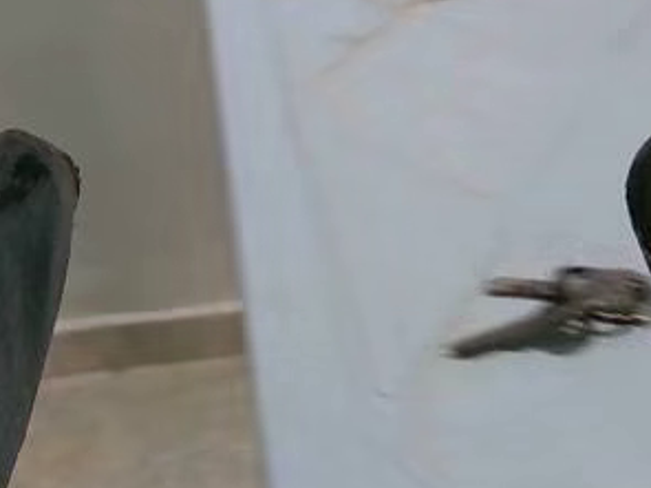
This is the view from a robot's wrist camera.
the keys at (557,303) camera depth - 0.284 m
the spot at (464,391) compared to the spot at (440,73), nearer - the spot at (464,391)
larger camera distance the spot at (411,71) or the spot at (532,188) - the spot at (411,71)
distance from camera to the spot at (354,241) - 0.312 m
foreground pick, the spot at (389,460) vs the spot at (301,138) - the spot at (389,460)
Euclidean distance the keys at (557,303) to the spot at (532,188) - 0.062 m
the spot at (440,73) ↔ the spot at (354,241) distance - 0.125 m
